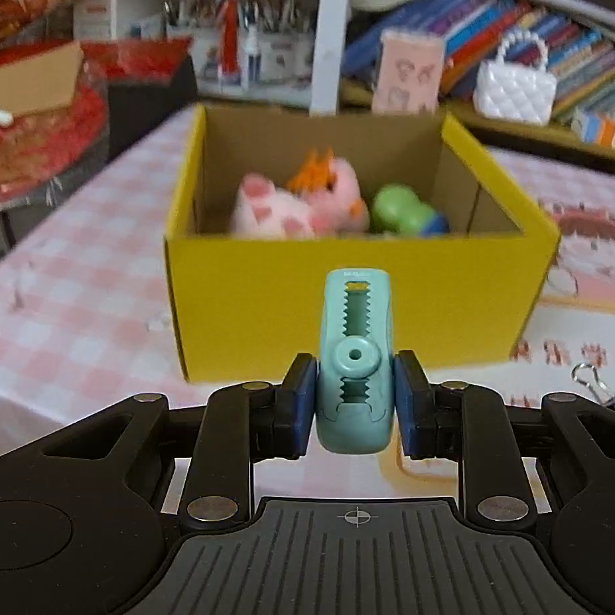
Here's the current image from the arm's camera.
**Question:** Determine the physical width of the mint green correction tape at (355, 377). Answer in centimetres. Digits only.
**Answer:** 2.0

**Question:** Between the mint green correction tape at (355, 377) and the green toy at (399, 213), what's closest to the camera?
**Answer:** mint green correction tape

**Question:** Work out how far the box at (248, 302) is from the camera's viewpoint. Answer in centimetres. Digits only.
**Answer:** 27.5

